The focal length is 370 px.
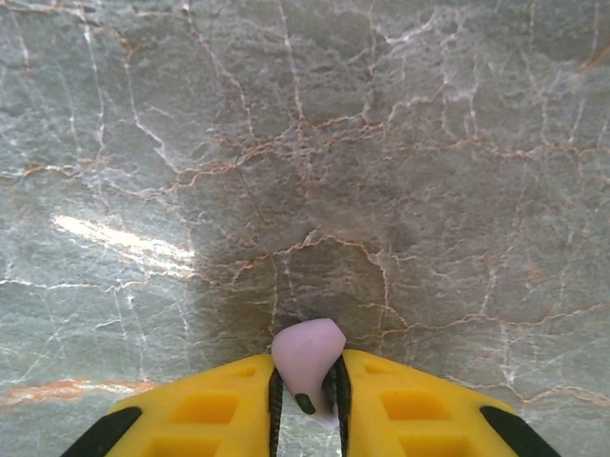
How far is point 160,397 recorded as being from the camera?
0.066 m

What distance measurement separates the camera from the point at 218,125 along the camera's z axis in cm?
7.2

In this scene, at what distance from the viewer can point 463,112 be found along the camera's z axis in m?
0.072

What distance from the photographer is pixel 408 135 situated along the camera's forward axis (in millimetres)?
73

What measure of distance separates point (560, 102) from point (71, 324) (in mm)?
116

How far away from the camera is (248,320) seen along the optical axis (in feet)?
0.286

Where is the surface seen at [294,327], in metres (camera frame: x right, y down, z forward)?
(-0.003, 0.023, 0.086)

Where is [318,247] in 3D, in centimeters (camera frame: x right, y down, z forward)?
(0.2, 0.5, 8.1)

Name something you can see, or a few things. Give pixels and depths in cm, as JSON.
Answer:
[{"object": "lilac earbud", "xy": [307, 351], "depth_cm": 8.3}]

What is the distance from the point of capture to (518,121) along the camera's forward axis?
73 millimetres

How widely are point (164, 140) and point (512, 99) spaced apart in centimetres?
6.8

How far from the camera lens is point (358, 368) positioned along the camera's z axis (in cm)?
7.8

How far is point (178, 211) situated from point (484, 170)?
64mm

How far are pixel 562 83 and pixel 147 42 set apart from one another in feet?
0.256

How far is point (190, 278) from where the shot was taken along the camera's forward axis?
0.083 m

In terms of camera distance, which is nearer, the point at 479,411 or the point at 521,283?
the point at 479,411

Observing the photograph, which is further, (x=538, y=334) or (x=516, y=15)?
(x=538, y=334)
